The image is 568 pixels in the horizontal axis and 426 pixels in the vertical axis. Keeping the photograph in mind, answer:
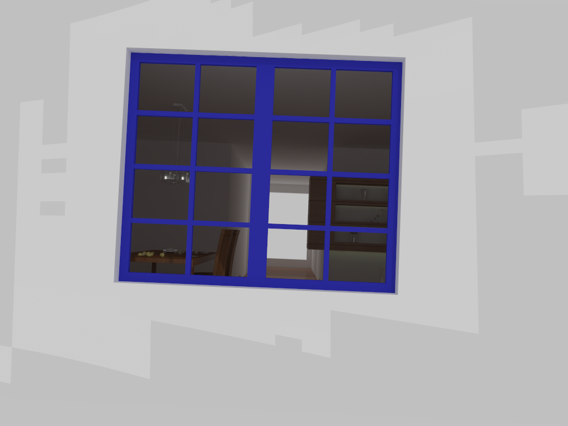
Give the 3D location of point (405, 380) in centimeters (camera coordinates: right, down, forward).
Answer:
(72, 99, 290)

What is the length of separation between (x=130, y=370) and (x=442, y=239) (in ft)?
6.62

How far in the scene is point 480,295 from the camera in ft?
9.56

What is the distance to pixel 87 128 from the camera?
118 inches

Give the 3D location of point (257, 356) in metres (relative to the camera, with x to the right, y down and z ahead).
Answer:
(-0.16, 0.85, 2.92)

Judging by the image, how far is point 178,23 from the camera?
3006 mm

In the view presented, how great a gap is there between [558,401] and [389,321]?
1.09 metres

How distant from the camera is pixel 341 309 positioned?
2923 mm

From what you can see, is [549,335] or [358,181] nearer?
[549,335]

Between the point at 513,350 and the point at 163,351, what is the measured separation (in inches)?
81.3

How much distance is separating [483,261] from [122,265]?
7.18ft

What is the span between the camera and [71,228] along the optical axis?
9.73 feet

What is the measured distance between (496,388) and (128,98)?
283 centimetres

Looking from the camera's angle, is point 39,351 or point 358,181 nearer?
point 39,351

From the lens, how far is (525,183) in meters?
2.94

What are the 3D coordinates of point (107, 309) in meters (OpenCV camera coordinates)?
(-1.06, 0.58, 2.94)

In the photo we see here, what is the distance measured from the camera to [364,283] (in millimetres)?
3010

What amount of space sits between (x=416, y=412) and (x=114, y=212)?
215 cm

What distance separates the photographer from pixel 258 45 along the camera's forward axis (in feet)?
9.82

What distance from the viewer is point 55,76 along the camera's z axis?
9.85 feet

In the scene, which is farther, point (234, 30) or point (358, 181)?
point (358, 181)
